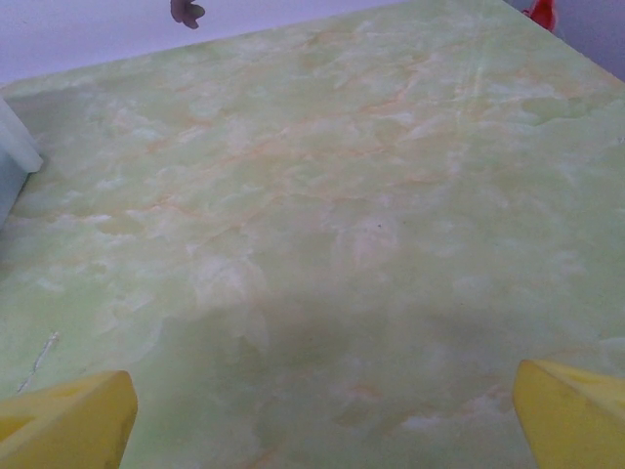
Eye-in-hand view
Need the closer of the spot at x=521, y=191 and the spot at x=564, y=308 to the camera.
Answer:
spot at x=564, y=308
Between the spot at x=564, y=59 and the spot at x=564, y=308, how far is it? In centimeters, please. Digits only.
Answer:
21.7
Determine whether the spot at x=424, y=143 or the spot at x=190, y=83 is closer to the camera.
Answer:
spot at x=424, y=143
Tell me how far it is between the spot at x=190, y=83 and the spot at x=424, y=143. In centimeters, please. Digits only.
Answer:
20.0
Of the spot at x=564, y=59 and the spot at x=429, y=145, which sits deeper in the scene?
Answer:
spot at x=564, y=59
Depth to the spot at x=437, y=406, please. In centimeters, please. Digits only.
Answer:
13.9
